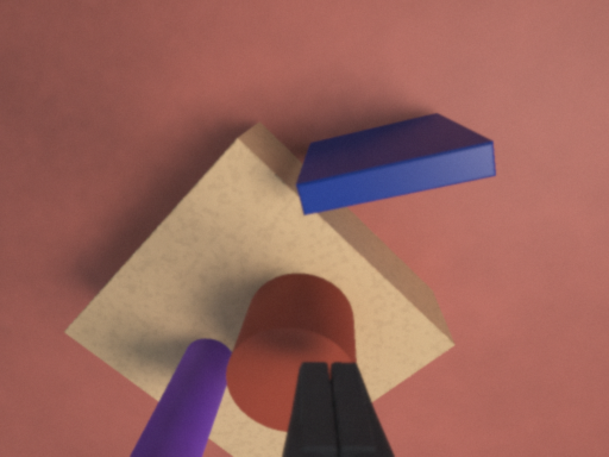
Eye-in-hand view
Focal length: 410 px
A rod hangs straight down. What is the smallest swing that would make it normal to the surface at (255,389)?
0°
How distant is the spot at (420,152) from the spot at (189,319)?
12.8 cm
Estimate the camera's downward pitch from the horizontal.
68°
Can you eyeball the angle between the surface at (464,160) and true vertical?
90°
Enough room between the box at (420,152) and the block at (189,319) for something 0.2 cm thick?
Yes
